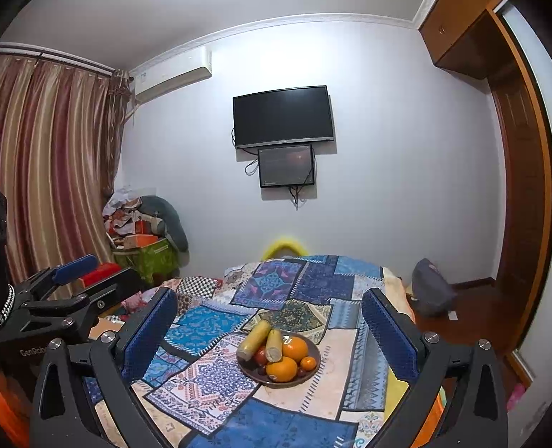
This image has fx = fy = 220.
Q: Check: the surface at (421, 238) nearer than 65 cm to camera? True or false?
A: false
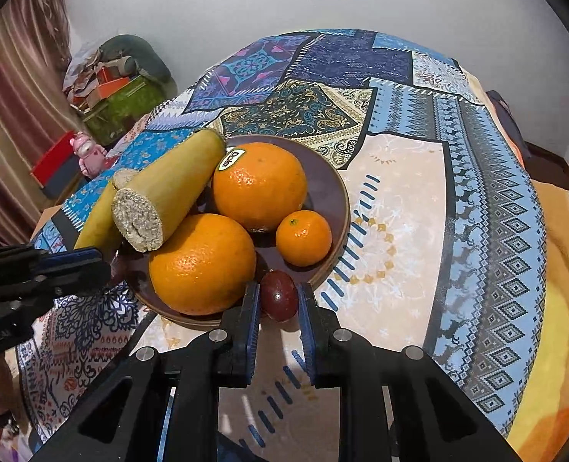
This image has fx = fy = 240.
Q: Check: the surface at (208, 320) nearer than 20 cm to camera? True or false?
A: true
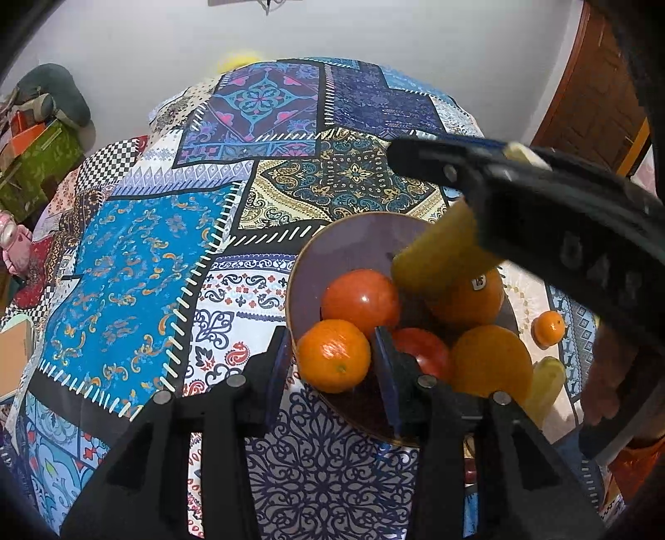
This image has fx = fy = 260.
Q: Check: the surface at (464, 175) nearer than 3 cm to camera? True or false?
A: false
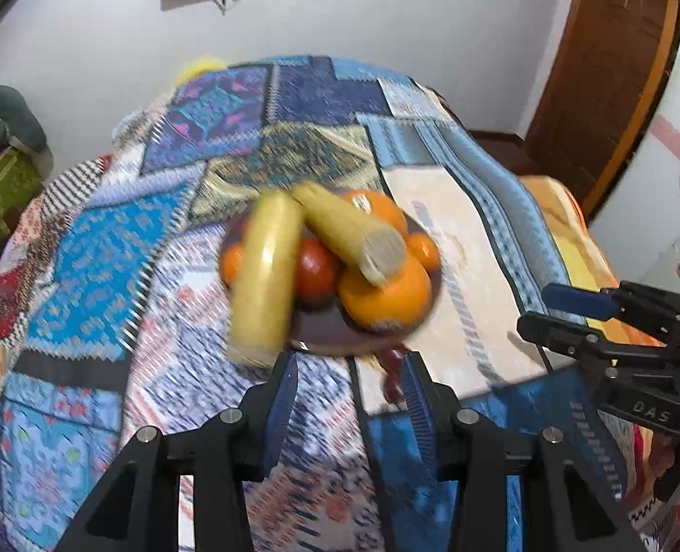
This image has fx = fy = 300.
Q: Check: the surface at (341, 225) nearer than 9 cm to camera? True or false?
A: false
